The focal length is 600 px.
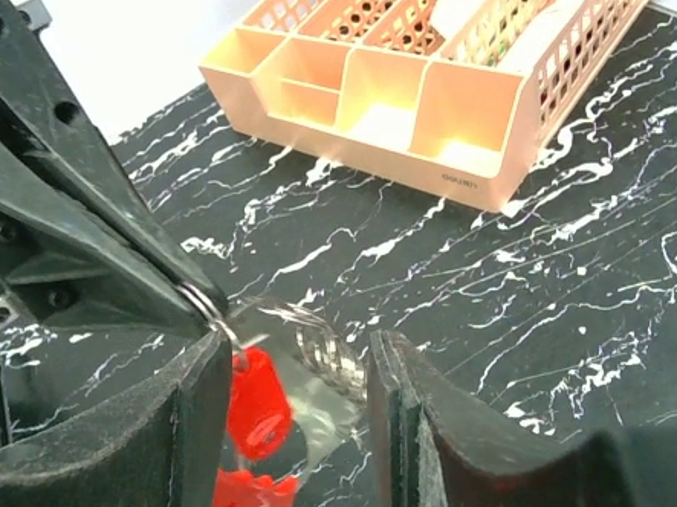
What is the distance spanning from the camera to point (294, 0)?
0.655 m

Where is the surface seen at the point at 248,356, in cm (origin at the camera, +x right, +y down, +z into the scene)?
(-2.6, 3.0, 17.3)

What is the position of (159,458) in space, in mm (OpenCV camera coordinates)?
(-24, 28, 80)

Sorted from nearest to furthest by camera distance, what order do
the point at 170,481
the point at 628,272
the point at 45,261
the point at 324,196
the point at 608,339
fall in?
the point at 170,481 → the point at 45,261 → the point at 608,339 → the point at 628,272 → the point at 324,196

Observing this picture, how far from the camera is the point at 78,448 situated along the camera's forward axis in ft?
0.245

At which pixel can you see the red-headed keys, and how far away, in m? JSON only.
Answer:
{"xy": [255, 396], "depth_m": 0.176}

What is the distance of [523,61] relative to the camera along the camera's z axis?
1.783 ft

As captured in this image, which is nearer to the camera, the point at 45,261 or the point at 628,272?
the point at 45,261

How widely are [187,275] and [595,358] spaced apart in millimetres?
303

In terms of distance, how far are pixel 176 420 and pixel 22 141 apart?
5.27 inches

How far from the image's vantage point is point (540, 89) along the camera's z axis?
0.467 metres

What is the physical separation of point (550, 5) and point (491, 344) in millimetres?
374

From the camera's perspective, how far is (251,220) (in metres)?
0.566

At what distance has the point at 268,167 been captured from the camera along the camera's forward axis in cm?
60.7

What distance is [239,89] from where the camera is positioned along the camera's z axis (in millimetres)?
587

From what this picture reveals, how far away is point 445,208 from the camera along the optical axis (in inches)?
19.79

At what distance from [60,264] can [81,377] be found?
355 millimetres

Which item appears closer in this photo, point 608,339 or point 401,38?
point 608,339
